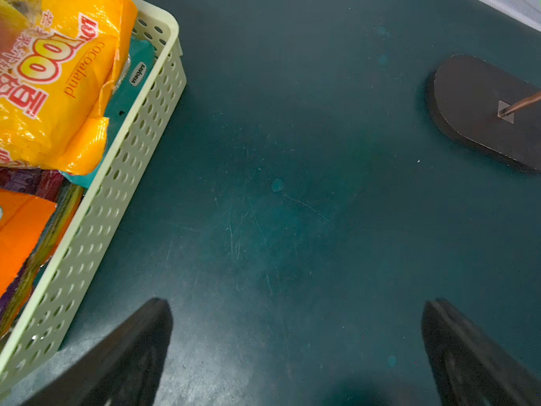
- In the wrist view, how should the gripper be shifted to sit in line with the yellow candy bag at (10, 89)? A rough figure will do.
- 18 centimeters left; 5 centimeters up
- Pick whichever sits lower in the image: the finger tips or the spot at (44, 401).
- the spot at (44, 401)
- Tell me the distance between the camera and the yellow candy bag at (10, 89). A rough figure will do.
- around 16 centimeters
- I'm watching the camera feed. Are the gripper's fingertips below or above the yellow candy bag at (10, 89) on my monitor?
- below
